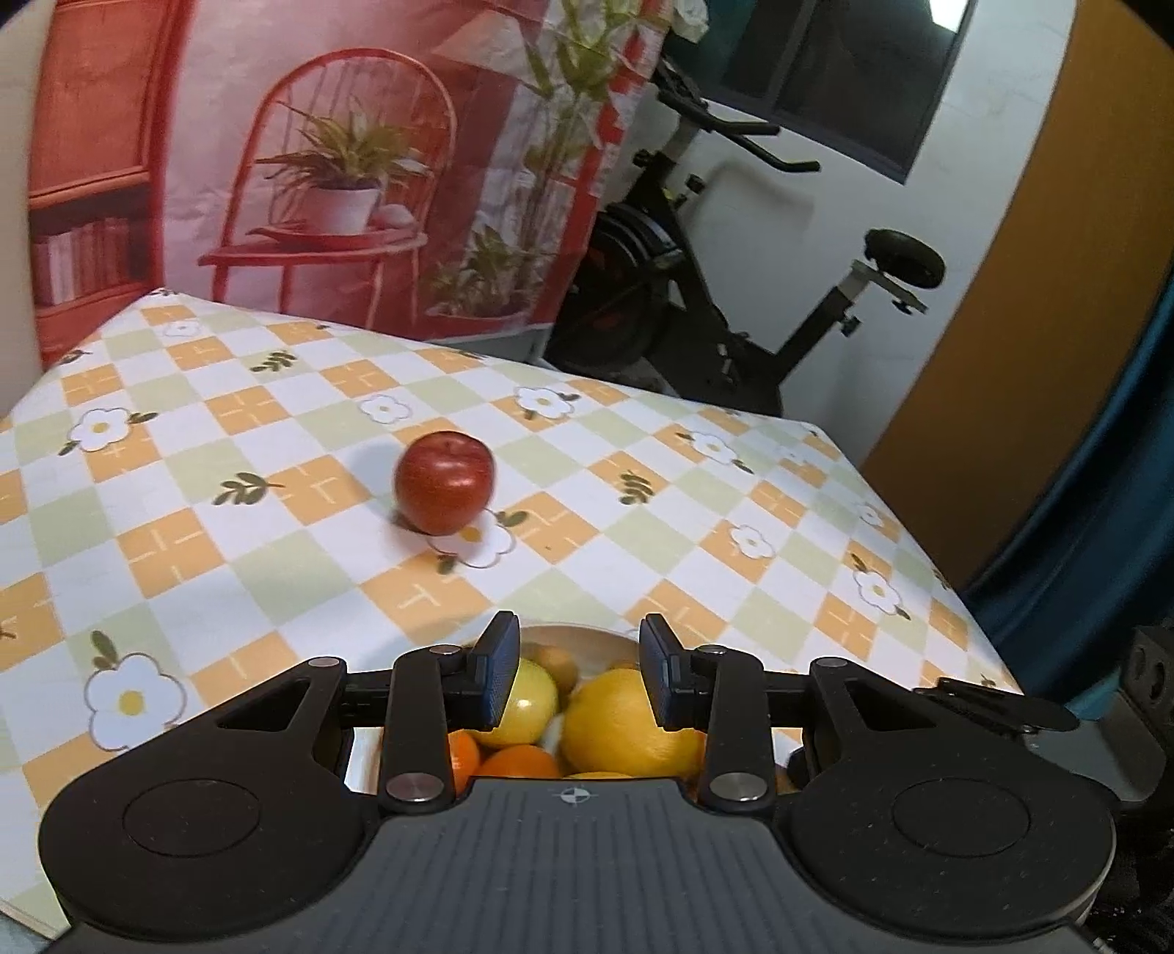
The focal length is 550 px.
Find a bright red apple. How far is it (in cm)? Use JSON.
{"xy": [444, 481], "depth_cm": 30.6}
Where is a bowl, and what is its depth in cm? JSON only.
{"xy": [580, 631], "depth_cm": 28.4}
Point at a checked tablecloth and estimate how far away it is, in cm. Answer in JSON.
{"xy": [219, 528], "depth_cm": 27.9}
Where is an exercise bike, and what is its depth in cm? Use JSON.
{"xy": [697, 330], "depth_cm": 134.0}
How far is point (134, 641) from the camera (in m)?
0.205
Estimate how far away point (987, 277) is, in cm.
66.4
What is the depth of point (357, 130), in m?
0.695
